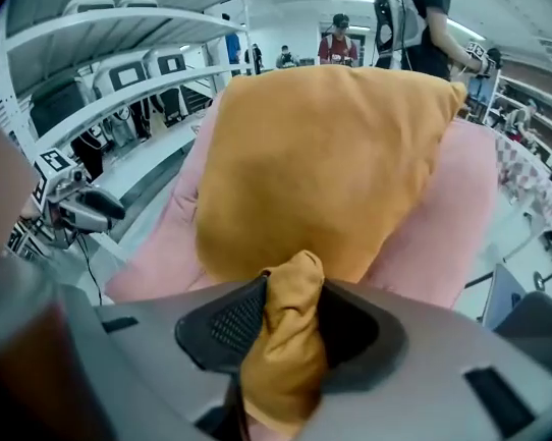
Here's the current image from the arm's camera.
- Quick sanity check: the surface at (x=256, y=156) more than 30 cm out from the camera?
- No
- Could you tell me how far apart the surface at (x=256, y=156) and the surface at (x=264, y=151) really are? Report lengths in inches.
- 0.5 in
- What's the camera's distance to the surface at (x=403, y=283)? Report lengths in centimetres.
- 14.9 cm
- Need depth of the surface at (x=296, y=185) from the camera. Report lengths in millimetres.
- 156 mm
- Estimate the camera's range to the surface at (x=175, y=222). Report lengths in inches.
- 15.2 in
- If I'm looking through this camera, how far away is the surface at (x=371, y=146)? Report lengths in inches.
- 4.4 in
